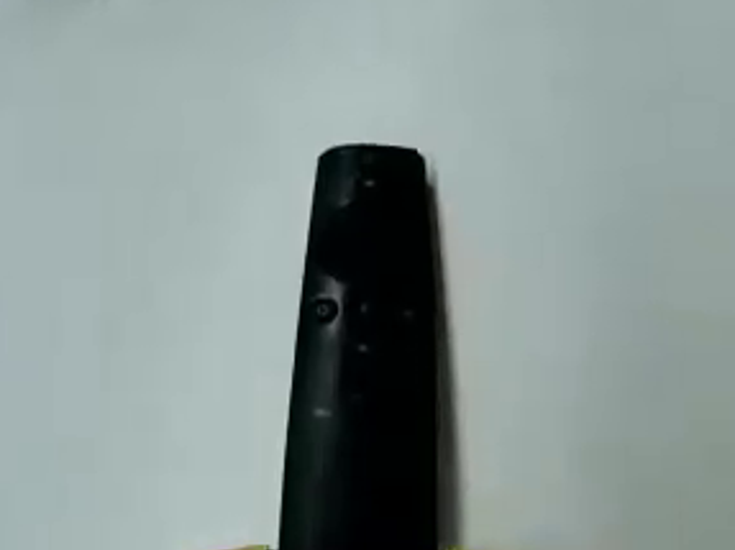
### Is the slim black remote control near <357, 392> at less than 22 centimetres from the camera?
yes

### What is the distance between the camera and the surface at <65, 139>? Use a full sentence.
The camera is separated from the surface at <65, 139> by 25.2 centimetres.

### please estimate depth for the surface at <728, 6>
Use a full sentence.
The distance from the camera to the surface at <728, 6> is 22.0 centimetres.

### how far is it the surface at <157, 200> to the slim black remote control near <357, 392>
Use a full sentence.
Between the surface at <157, 200> and the slim black remote control near <357, 392>, the distance is 13.4 centimetres.

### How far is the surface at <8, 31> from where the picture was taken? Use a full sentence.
Relative to the camera, the surface at <8, 31> sits at a depth of 36.1 centimetres.

